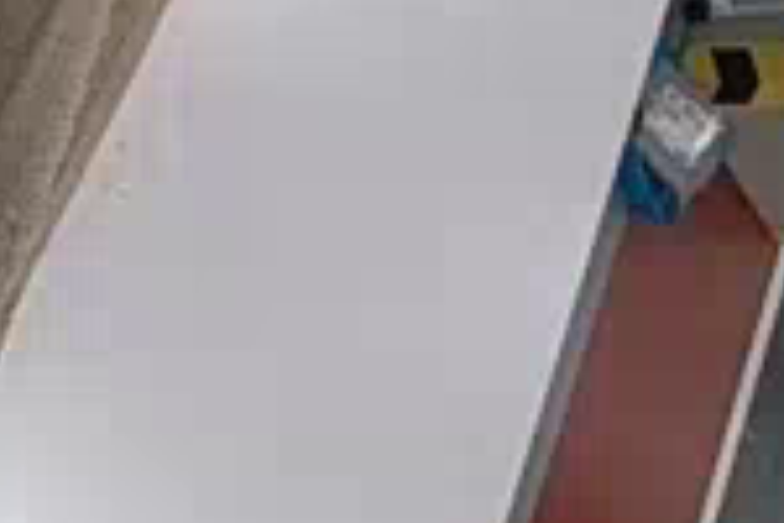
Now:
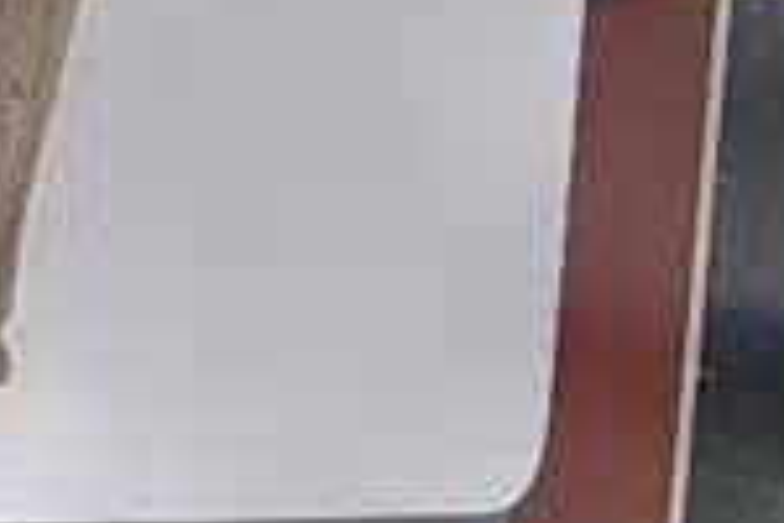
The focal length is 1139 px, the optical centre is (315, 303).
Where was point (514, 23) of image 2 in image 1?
[511, 277]
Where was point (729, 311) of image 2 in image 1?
out of view
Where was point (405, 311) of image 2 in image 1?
[343, 520]
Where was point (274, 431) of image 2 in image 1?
out of view
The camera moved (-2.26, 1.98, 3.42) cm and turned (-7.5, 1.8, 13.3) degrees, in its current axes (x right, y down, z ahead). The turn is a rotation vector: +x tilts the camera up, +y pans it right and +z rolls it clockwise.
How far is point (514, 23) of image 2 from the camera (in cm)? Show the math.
Same point in image 1: (511, 277)
Lens distortion: small
With the camera's turn undone = (511, 277) rotated by (7.5, -1.8, -13.3) degrees = (448, 87)
Disparity in x = 448 - 514 = -66 px
Pixels from centre = 448 - 315 = 133 px
Depth = (focal length · move right - pixels from centre · move ahead) / disparity = (1139 · (-2.26) - 133 · 3.42) / (-66) = (-2574.14 - 454.86) / (-66) = -3029 / (-66) = 45.9 cm
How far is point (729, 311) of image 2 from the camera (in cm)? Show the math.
Same point in image 1: out of view, so can't triangulate
Estimated depth ≈ 313.0 cm
